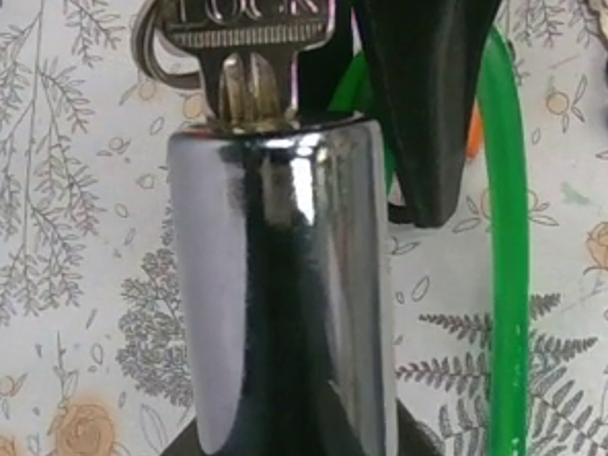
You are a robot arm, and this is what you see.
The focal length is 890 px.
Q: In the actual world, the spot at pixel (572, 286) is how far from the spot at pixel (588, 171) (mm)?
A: 42
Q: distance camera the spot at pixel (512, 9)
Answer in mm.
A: 339
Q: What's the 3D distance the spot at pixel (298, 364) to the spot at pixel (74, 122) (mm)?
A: 325
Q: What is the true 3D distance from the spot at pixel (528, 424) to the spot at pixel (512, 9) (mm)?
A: 156
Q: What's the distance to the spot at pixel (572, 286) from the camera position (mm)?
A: 303
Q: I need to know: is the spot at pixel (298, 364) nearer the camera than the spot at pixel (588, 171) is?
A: yes
